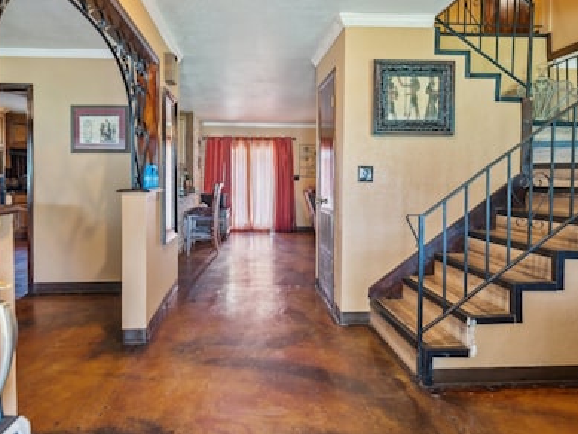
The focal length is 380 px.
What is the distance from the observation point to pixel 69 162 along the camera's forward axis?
3543 mm

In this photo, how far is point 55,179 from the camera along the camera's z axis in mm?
3543

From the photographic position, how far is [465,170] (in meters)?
3.10

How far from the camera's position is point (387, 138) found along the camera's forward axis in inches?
118

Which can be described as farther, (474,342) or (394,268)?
(394,268)

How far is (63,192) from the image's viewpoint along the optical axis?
3560mm

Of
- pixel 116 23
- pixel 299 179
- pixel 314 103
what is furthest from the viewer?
pixel 299 179

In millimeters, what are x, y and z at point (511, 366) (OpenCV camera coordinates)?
(1236, 821, 2281)

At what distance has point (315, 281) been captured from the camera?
412 centimetres

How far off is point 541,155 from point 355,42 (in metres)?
1.90

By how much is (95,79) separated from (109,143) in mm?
633

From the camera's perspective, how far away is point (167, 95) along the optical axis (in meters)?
3.12

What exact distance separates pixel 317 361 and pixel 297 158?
6269mm

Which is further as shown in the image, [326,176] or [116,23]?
[326,176]

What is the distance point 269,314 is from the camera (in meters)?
3.24

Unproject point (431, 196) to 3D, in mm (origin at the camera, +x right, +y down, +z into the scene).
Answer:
(1122, -174, 3084)

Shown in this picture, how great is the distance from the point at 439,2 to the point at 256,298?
286cm

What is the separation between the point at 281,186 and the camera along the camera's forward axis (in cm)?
815

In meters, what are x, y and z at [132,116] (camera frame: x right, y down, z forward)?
(-1.03, -0.66, 2.38)

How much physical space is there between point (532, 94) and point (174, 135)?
3.16m

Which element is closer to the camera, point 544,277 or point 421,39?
point 544,277

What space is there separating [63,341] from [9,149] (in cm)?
605

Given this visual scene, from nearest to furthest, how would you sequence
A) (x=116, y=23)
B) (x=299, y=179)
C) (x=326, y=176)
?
(x=116, y=23) < (x=326, y=176) < (x=299, y=179)
